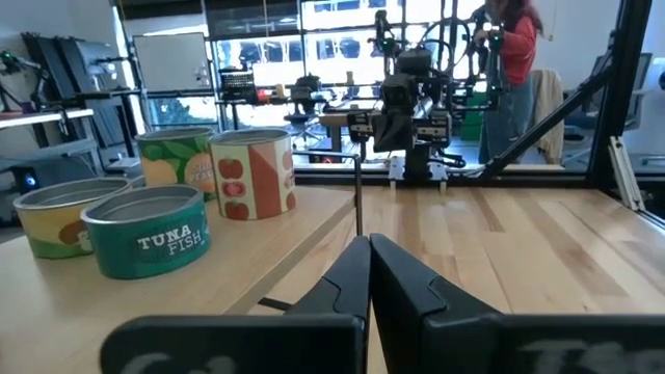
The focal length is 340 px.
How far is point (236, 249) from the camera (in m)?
0.21
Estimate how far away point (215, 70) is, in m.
4.03
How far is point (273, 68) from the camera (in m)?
3.93
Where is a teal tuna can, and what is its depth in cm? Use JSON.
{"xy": [147, 234], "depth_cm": 17.3}
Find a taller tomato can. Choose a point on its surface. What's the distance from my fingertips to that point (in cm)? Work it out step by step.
Where the fingertips would meet: at (367, 249), depth ~ 11.0 cm
Taller tomato can: at (251, 172), depth ~ 23.6 cm
Forward = object depth - fingertip depth = 23.6 - 11.0 = 12.6 cm
Right of the fingertips ~ -6.9 cm
Down from the fingertips ~ -3.2 cm
Total distance = sqrt(forward**2 + right**2 + down**2) = sqrt(12.6**2 + (-6.9)**2 + (-3.2)**2) = 14.7 cm
